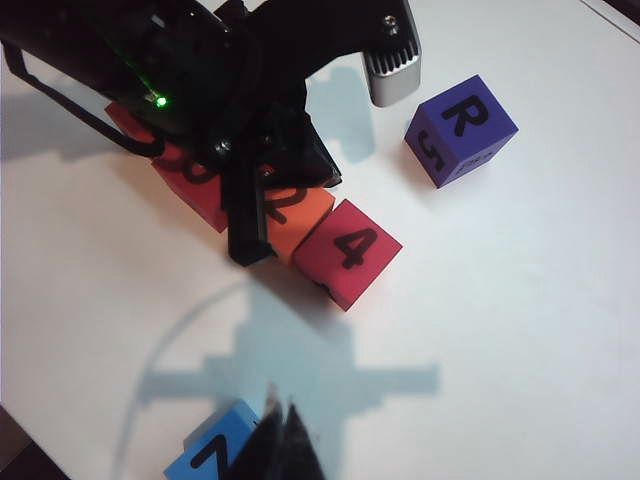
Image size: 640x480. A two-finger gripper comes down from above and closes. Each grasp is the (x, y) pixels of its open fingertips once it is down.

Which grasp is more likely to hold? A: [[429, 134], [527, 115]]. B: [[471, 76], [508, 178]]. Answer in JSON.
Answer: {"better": "B", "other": "finger_hits_object"}

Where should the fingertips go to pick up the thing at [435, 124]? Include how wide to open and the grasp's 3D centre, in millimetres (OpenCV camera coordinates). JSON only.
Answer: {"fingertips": [[432, 91], [481, 185]], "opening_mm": 83, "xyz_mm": [99, -77, 346]}

